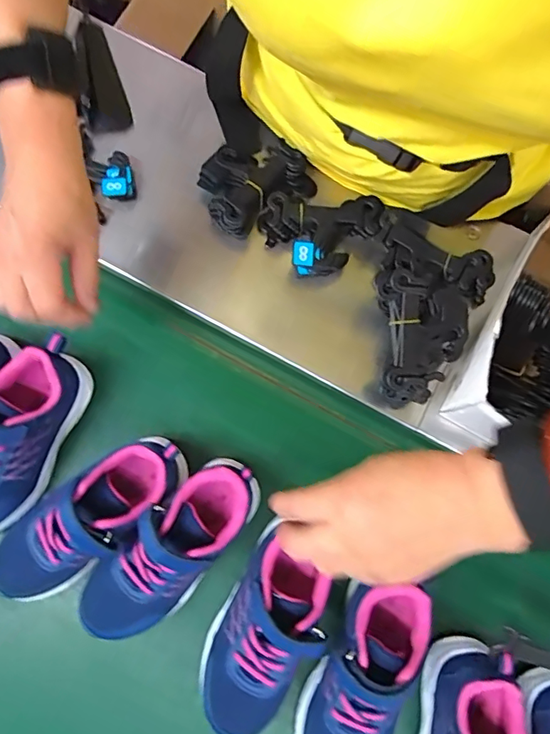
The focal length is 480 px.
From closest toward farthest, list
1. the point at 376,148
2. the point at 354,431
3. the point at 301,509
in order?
the point at 301,509
the point at 376,148
the point at 354,431

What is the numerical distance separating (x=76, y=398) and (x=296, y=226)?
257mm

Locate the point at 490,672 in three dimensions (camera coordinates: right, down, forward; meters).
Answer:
(0.163, 0.231, 0.369)

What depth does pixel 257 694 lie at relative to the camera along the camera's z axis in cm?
36.7

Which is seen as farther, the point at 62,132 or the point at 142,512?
the point at 142,512

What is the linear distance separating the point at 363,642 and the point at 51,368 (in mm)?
324

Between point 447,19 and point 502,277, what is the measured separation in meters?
0.349

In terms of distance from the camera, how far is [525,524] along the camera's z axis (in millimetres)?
256

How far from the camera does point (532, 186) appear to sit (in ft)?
1.378

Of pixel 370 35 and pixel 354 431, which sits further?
pixel 354 431

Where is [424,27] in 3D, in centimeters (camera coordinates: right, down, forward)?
(5.9, -13.3, 18.9)

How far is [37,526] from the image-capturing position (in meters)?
0.382

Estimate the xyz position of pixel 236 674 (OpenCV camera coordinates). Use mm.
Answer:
(-29, 234, 372)

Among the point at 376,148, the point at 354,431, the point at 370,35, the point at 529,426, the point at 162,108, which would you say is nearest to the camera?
the point at 370,35

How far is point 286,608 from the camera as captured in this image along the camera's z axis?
36.8cm

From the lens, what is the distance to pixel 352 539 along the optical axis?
0.271 meters

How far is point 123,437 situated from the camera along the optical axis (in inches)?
17.76

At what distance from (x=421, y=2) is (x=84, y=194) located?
9.32 inches

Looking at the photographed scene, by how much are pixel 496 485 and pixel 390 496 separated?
2.19 inches

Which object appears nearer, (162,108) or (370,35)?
(370,35)

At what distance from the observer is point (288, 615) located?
36.4 centimetres

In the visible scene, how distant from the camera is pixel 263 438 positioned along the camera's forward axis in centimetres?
45.9

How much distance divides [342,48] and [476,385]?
0.264m
